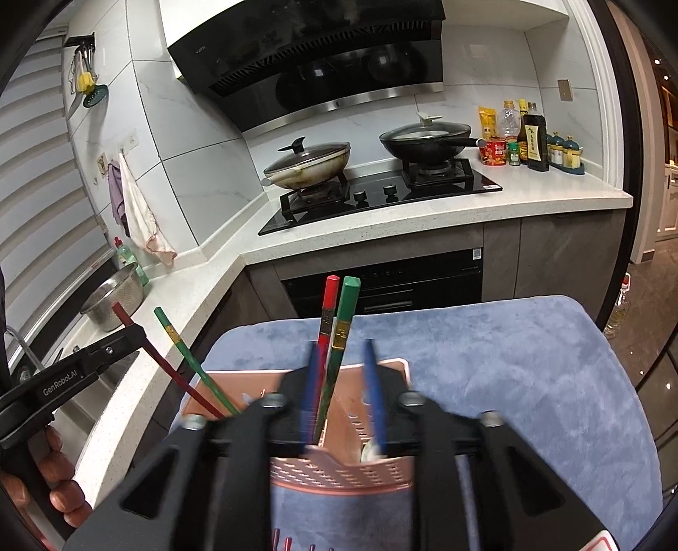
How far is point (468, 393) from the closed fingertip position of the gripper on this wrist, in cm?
21.8

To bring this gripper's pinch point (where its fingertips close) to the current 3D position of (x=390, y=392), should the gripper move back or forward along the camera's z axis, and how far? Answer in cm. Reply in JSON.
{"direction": "back", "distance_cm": 4.6}

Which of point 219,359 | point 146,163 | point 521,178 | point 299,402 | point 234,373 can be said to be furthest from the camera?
point 521,178

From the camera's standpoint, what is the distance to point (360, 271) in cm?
72.8

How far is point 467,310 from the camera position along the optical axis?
1.256 ft

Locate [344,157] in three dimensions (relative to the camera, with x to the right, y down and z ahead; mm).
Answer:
(12, -424, 804)

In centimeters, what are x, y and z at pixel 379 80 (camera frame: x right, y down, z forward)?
(14.7, -78.3, 77.7)

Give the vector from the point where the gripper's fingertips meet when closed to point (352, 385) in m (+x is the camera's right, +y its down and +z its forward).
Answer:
(0.008, 0.040, 0.062)

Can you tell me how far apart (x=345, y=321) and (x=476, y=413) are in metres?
0.225

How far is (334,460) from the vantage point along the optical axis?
5.71 inches

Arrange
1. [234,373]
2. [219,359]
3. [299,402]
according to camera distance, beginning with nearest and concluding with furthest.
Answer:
[299,402], [234,373], [219,359]

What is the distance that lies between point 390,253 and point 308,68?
2.482 ft

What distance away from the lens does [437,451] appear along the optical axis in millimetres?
54

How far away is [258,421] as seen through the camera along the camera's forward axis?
0.223ft

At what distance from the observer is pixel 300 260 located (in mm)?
720

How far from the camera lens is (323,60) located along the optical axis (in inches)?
27.21

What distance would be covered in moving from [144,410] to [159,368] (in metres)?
0.089

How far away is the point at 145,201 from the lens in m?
0.644

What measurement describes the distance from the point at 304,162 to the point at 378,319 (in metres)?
0.559

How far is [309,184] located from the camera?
81.4cm

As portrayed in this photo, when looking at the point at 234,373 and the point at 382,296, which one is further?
the point at 382,296

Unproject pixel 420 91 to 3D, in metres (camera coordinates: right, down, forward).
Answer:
(0.319, -0.776, 0.808)

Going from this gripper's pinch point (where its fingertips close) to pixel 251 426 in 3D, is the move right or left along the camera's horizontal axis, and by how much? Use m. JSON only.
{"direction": "left", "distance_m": 0.027}

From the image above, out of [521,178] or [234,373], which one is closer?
[234,373]

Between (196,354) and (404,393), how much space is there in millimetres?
544

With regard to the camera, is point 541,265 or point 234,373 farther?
point 541,265

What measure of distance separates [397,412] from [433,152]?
810mm
